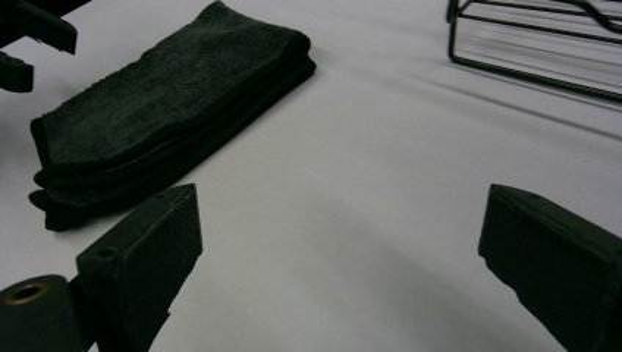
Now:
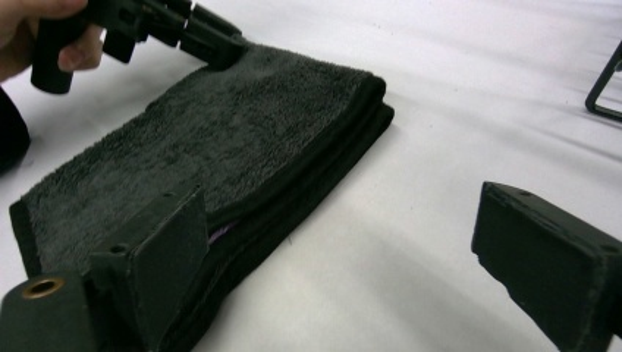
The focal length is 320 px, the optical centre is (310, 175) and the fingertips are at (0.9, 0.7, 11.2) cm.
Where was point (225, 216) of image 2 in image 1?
[176, 127]
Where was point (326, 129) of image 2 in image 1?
[259, 71]
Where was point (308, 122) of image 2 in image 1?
[248, 66]
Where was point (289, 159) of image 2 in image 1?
[227, 90]
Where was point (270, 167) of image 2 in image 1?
[213, 96]
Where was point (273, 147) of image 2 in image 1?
[219, 82]
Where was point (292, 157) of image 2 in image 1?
[229, 89]
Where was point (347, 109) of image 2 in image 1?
[276, 58]
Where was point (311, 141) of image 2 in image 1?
[246, 78]
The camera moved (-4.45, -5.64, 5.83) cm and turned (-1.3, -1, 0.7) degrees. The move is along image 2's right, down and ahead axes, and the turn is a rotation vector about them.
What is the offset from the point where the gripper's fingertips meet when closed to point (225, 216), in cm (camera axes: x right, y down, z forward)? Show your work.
Match in image 1: (176, 127)
Lens distortion: small
Without the rotation = (176, 127) rotated by (1.3, 1, -0.7) degrees = (181, 122)
Parallax in y = 122 − 216 = -94 px
Pixels from centre = 122 − 175 = -53 px
Depth = (focal length × move down − pixels from centre × move ahead) / parallax = (320 × (-5.64) − (-53) × 5.83) / (-94) = (-1804.8 − (-308.99)) / (-94) = -1495.81 / (-94) = 15.9 cm
Right of the camera = (x − centre x) × depth / focal length = (225 − 310) × 15.9 / 320 = -4.2 cm
Down from the camera = (y − centre y) × depth / focal length = (216 − 175) × 15.9 / 320 = 2.0 cm
Offset = (right, down, depth) − fingertips = (-4.2, 2.0, 15.9) − (0.9, 0.7, 11.2) = (-5.1, 1.3, 4.7) cm
Would the fingertips close on that exact spot? no
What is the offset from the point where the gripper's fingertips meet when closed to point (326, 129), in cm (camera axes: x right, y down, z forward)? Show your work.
Match in image 1: (259, 71)
Lens distortion: small
Without the rotation = (259, 71) rotated by (1.3, 1, -0.7) degrees = (263, 64)
Parallax in y = 64 − 129 = -65 px
Pixels from centre = 64 − 175 = -111 px
Depth = (focal length × move down − pixels from centre × move ahead) / parallax = (320 × (-5.64) − (-111) × 5.83) / (-65) = (-1804.8 − (-647.13)) / (-65) = -1157.67 / (-65) = 17.8 cm
Right of the camera = (x − centre x) × depth / focal length = (326 − 310) × 17.8 / 320 = 0.9 cm
Down from the camera = (y − centre y) × depth / focal length = (129 − 175) × 17.8 / 320 = -2.6 cm
Offset = (right, down, depth) − fingertips = (0.9, -2.6, 17.8) − (0.9, 0.7, 11.2) = (0.0, -3.3, 6.6) cm
Would the fingertips close on that exact spot? no
